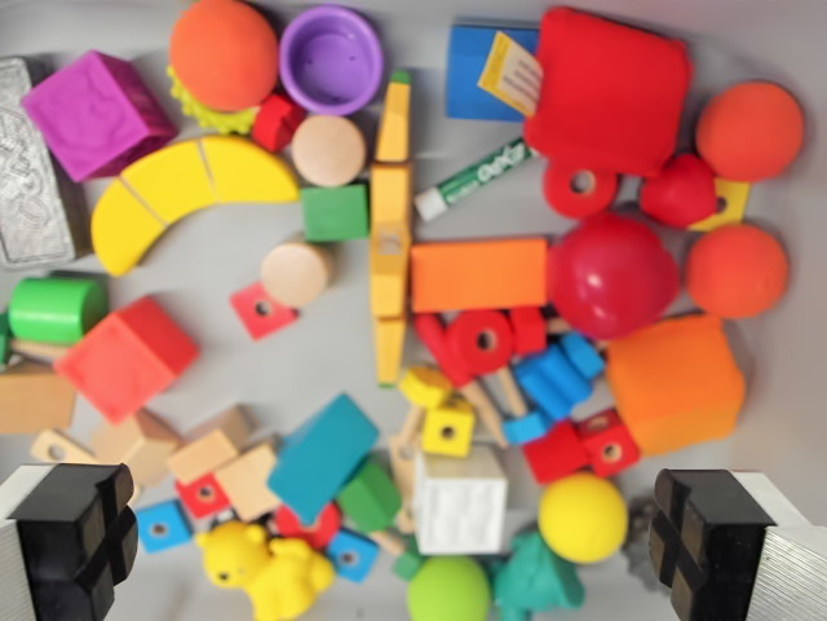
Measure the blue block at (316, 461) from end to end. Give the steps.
Real size ≈ 8.4 cm
Opposite edges: (283, 499), (361, 411)
Size in the image = √((361 - 283)² + (499 - 411)²) = 118 px
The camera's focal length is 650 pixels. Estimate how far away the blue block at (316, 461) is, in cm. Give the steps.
Distance from the camera = focal length × real size / size in the image = 650 × 8.4 / 118 = 46.3 cm
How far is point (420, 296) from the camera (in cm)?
44.1
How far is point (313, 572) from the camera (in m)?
0.489
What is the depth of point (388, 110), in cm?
38.6
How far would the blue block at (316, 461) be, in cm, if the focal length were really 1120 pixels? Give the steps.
Distance from the camera = focal length × real size / size in the image = 1120 × 8.4 / 118 = 79.7 cm
